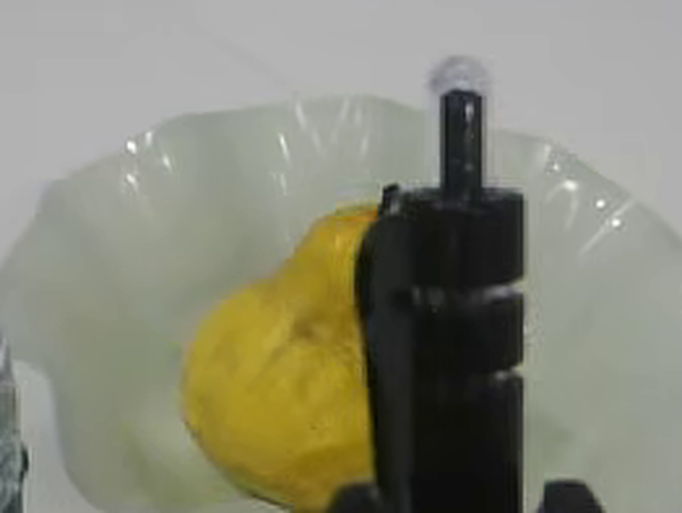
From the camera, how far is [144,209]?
430 millimetres

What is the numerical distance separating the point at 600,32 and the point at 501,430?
1.931ft

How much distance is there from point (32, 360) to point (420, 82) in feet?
1.01

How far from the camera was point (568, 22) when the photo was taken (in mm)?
676

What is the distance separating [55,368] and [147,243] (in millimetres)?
84

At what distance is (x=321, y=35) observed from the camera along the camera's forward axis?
63.7 centimetres

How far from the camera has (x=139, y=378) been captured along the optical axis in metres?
0.41

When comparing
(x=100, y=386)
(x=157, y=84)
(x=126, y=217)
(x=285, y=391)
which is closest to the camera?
(x=285, y=391)

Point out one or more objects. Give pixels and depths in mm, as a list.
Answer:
- yellow pear (277, 386): 347 mm
- black pen (454, 308): 108 mm
- plate (633, 290): 418 mm

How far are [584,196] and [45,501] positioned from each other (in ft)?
0.67

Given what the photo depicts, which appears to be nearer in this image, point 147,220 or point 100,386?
point 100,386

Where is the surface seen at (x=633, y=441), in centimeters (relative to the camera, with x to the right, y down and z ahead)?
(8.9, 5.6, 38.3)

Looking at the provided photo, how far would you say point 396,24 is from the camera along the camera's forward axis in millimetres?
654

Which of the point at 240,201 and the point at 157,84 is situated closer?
the point at 240,201

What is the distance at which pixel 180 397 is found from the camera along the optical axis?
371 millimetres

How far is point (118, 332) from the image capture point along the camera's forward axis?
40.7cm

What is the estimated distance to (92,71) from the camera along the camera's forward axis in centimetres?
58.4

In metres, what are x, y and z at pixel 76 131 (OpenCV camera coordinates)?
(-0.108, -0.052, 0.543)
